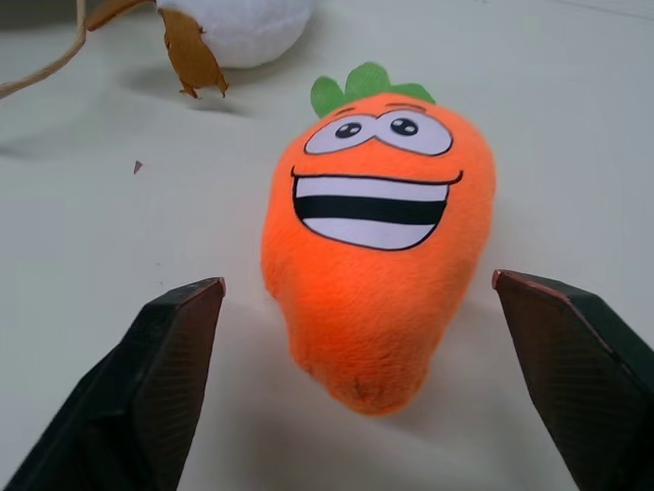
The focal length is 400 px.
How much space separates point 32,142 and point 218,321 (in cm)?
12.9

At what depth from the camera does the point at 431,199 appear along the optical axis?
0.103 m

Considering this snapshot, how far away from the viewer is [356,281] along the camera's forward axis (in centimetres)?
9.0

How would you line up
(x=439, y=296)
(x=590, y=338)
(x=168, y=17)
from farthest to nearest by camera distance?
(x=168, y=17) > (x=439, y=296) > (x=590, y=338)

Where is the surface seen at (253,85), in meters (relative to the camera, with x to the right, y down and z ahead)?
(-0.033, -0.078, 0.195)

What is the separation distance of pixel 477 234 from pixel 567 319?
0.036 m

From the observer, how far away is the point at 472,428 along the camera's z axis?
3.95 inches

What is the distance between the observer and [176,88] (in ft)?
0.626

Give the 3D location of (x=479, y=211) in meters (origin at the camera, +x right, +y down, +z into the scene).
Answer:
(0.042, -0.009, 0.107)

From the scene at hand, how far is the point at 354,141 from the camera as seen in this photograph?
11.7cm

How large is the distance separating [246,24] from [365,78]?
0.059 m

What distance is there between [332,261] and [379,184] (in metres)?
0.026

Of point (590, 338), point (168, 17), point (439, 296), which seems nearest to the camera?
point (590, 338)

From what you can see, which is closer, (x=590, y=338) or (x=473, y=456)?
(x=590, y=338)

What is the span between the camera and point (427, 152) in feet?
0.367

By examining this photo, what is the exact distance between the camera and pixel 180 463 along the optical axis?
7.3 cm

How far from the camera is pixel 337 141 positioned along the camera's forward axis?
0.392ft

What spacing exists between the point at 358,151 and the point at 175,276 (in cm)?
7.0

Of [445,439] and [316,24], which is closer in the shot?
[445,439]

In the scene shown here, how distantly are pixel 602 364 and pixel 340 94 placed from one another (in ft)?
0.454

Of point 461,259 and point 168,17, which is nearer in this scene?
point 461,259

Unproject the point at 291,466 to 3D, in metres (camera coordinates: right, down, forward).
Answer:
(-0.007, 0.051, 0.093)

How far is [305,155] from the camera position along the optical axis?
0.122 meters
